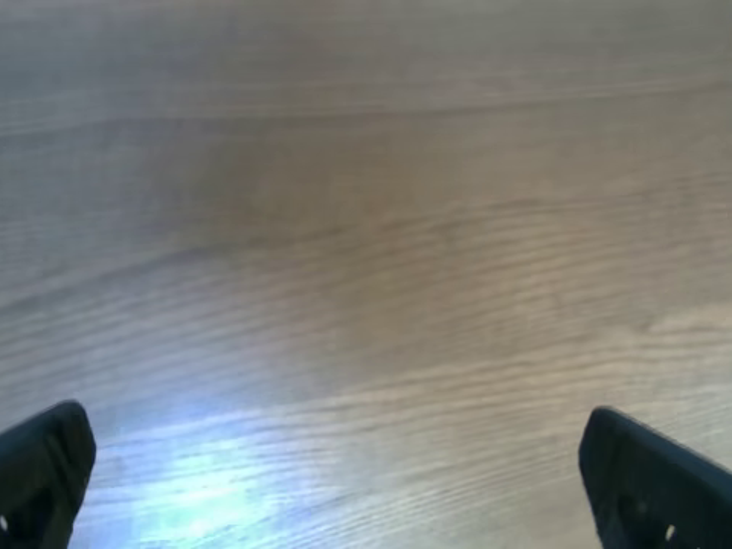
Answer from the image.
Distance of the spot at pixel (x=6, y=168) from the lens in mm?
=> 323mm
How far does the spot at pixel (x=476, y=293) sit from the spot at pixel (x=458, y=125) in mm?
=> 140mm
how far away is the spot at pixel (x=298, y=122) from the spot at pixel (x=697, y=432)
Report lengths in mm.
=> 425mm
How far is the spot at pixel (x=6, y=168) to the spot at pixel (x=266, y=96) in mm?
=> 188mm
